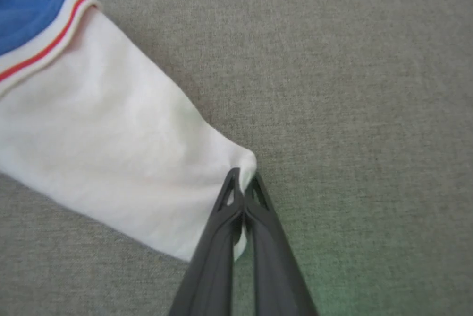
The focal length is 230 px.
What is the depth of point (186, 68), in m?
0.128
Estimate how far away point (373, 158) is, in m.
0.111
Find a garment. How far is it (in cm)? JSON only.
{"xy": [67, 110], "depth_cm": 10.3}
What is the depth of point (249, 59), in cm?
13.0
